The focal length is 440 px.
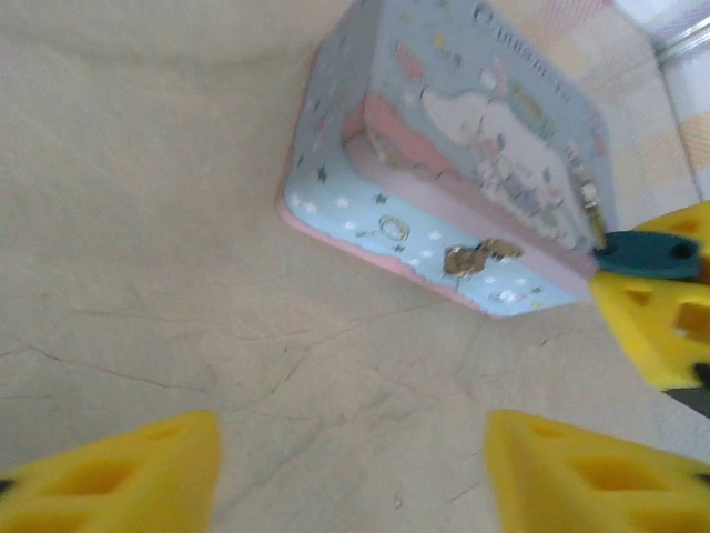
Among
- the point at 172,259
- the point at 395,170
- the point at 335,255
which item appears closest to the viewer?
the point at 395,170

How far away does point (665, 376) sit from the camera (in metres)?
0.11

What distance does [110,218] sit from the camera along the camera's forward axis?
0.535ft

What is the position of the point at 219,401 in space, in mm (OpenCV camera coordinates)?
(-50, 52, 168)

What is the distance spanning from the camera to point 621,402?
1.112 feet

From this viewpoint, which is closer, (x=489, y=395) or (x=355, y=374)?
(x=355, y=374)

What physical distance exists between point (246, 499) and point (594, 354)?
285 millimetres

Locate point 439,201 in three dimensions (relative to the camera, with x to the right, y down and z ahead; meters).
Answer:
(0.035, -0.025, 0.167)

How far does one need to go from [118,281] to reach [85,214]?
2.7 centimetres

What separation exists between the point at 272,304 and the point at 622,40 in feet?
2.18

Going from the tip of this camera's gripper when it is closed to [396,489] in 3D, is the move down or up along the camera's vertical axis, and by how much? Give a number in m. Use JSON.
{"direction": "down", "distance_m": 0.069}

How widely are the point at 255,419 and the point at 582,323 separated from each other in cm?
27.4

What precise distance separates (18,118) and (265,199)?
9.6cm

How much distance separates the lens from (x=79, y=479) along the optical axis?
70mm

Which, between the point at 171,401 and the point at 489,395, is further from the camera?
the point at 489,395

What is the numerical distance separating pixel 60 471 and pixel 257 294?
0.12 meters

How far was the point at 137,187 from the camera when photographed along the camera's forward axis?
0.17m

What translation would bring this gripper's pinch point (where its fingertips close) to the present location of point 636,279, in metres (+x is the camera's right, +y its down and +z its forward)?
(0.077, -0.032, 0.025)

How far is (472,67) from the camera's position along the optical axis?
0.643ft

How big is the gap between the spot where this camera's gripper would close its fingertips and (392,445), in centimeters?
12.7

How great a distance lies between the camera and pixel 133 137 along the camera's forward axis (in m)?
0.18

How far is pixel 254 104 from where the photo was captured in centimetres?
21.5

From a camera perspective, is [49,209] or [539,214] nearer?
[49,209]

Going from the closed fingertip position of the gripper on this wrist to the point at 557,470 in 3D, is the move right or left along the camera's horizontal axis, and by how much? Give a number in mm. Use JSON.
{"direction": "right", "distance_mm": 31}

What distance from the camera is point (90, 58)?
0.17m

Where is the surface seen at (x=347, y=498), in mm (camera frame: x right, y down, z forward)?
(0, 100, 188)

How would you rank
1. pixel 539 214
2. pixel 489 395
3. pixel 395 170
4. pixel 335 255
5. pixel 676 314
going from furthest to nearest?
pixel 489 395 > pixel 335 255 > pixel 539 214 > pixel 395 170 > pixel 676 314
